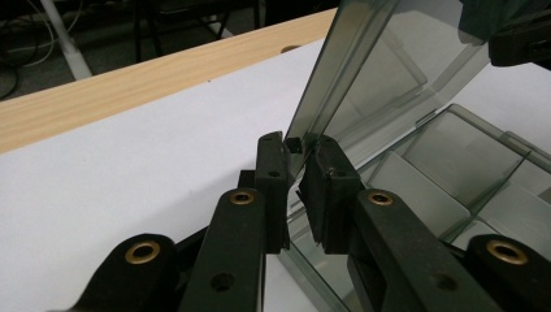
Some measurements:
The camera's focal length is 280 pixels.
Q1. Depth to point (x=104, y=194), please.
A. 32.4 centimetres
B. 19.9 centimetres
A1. B. 19.9 centimetres

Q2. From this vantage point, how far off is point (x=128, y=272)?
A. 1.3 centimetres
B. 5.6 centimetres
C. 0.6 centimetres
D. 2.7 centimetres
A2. B. 5.6 centimetres

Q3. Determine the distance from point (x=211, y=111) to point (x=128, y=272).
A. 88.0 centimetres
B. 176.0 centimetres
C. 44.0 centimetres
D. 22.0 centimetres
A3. D. 22.0 centimetres

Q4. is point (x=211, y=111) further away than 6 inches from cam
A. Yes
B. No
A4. A. Yes

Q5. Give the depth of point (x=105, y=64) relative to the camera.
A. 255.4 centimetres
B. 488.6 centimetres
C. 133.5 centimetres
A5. C. 133.5 centimetres

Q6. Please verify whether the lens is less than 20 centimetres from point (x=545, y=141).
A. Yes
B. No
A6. B. No

